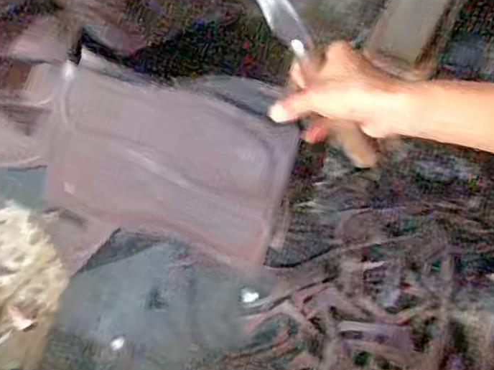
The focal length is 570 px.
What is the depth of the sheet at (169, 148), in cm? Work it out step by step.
Edge pixels: (45, 98), (290, 173)
Physical span: about 27.4 cm
Span in pixels = sqrt((290 - 45)^2 + (173 - 98)^2) = 256 px
Depth = focal length * physical span / span in pixels = 570 * 27.4 / 256 = 61.0 cm
